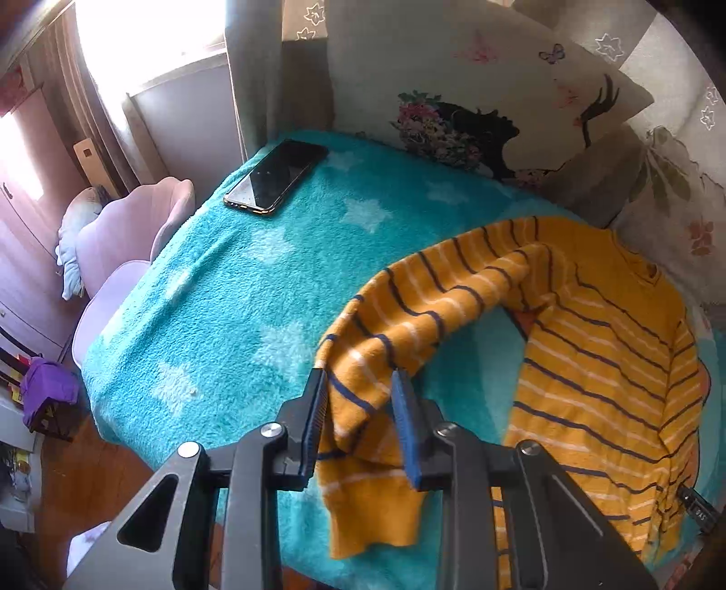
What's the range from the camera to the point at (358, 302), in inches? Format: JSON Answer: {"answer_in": 8.3}
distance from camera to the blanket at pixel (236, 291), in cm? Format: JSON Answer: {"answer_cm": 24.9}
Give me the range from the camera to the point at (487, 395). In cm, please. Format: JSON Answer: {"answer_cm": 20.3}
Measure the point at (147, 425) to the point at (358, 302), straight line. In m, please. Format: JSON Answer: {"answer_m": 0.222}
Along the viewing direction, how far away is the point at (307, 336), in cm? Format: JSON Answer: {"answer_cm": 22.7}
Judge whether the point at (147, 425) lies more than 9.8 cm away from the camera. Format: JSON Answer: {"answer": true}
